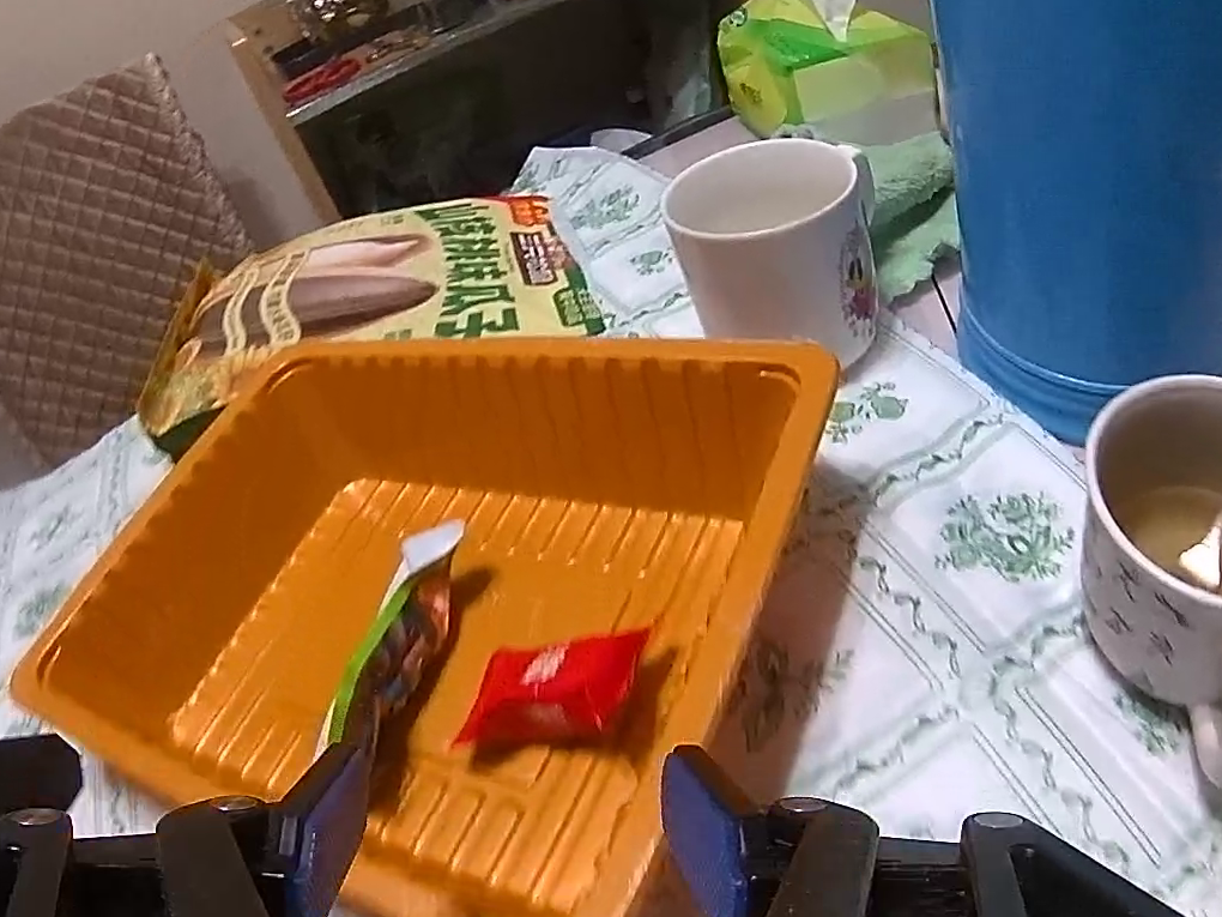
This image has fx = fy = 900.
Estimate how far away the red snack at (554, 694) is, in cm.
28.7
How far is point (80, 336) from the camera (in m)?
1.07
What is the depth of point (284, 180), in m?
1.27
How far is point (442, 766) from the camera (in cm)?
30.3
